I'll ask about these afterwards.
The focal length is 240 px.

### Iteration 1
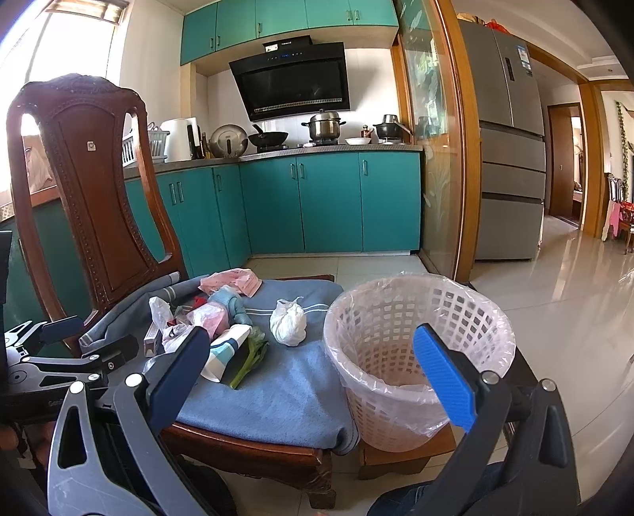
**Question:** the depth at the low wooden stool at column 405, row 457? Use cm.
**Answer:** 31.0 cm

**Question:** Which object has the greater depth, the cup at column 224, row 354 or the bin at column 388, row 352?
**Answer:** The bin

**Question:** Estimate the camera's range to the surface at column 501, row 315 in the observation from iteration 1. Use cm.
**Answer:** 28.4 cm


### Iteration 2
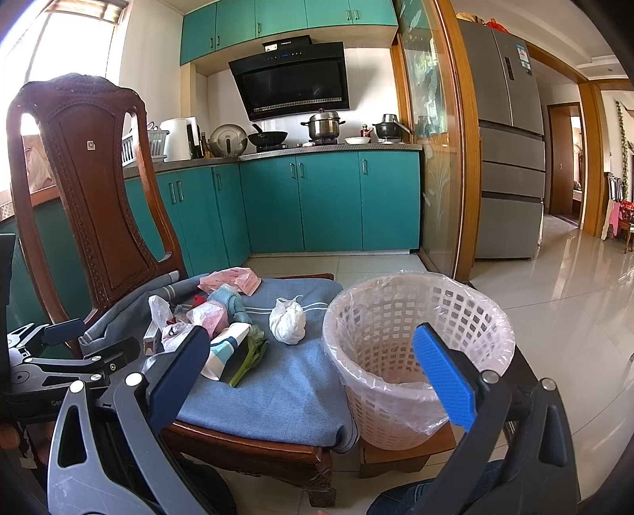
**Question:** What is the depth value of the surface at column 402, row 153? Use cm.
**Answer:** 144.8 cm

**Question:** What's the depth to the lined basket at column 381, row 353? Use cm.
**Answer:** 44.0 cm

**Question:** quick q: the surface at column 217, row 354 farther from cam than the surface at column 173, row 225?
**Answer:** No

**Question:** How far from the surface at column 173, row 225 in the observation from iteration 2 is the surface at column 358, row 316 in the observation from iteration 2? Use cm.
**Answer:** 95.8 cm


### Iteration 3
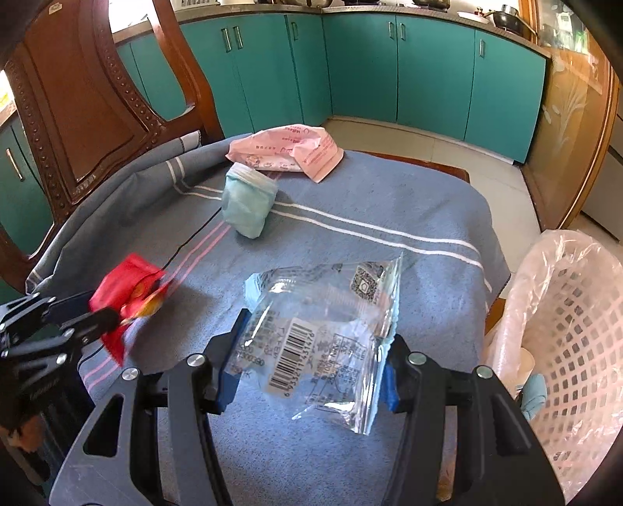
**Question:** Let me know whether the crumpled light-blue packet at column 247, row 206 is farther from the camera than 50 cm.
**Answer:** No

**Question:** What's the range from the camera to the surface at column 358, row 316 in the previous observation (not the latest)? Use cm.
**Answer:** 38.8 cm

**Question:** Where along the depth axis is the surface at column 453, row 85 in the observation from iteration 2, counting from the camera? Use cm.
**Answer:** 72.8 cm

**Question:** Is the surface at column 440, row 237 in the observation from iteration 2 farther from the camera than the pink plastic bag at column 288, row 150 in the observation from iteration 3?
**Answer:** Yes

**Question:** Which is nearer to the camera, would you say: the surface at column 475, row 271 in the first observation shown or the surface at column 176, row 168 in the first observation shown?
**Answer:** The surface at column 176, row 168 in the first observation shown

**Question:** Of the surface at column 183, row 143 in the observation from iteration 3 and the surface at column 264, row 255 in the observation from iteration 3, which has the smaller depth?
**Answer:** The surface at column 264, row 255 in the observation from iteration 3

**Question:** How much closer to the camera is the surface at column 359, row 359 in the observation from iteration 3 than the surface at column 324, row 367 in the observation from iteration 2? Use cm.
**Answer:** 20.7 cm

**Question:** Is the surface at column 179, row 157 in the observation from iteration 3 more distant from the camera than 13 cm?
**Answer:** Yes

